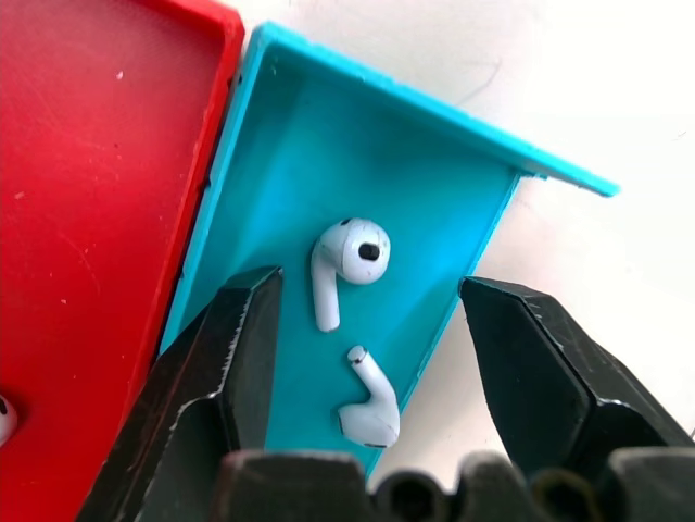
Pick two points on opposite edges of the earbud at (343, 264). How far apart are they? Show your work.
Real size ≈ 2.3 cm
Edges: (314, 299), (377, 225)
Apparent size = √((377 − 314)² + (299 − 225)²) = 97 px
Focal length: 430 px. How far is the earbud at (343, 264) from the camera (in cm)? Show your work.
Distance from the camera = focal length × real size / apparent size = 430 × 2.3 / 97 = 10.2 cm
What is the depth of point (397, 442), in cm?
12.9
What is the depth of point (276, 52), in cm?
6.7
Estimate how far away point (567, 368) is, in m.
0.065
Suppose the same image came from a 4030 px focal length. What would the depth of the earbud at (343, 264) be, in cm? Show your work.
Distance from the camera = focal length × real size / apparent size = 4030 × 2.3 / 97 = 95.6 cm
